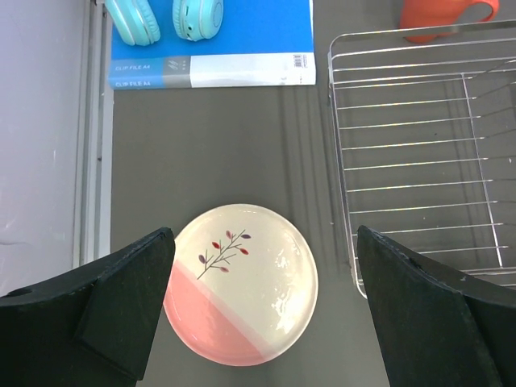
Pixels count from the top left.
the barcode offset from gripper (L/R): Right 5.3 cm
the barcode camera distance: 47.5 cm
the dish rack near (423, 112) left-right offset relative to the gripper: Right 23.8 cm
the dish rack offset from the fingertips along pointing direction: 31.6 cm
